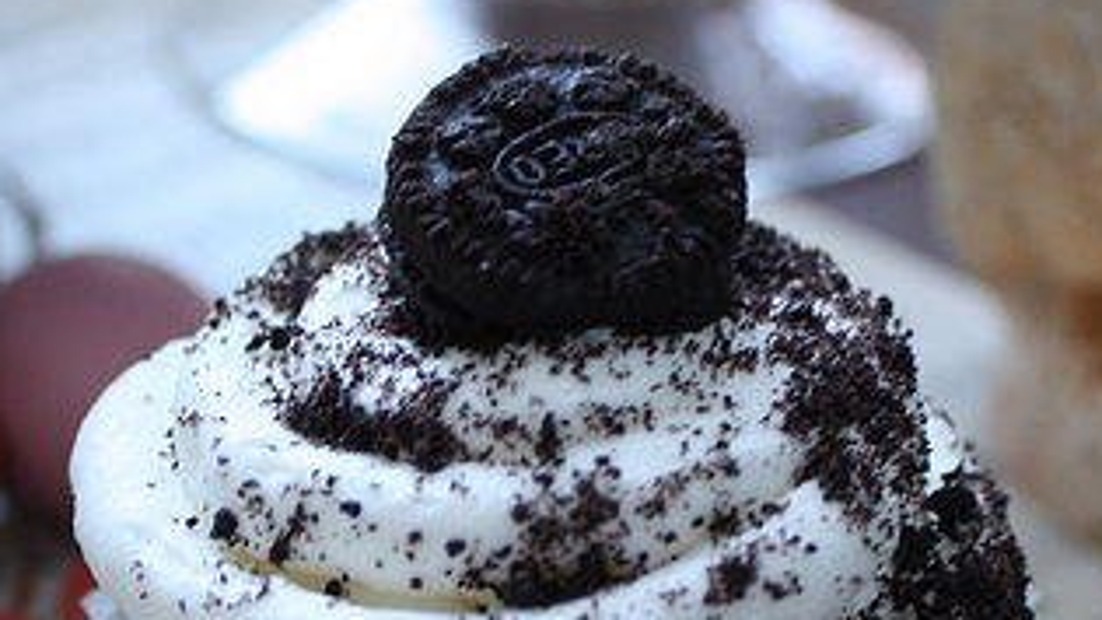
**What's the camera depth reading for the oreo cookie? Roughly is fine. Use a full sentence.**
The estimated depth of the oreo cookie from the camera is 0.22 m.

**Does a 0.012 m opening suffice to grasp the oreo cookie across its width?**
no

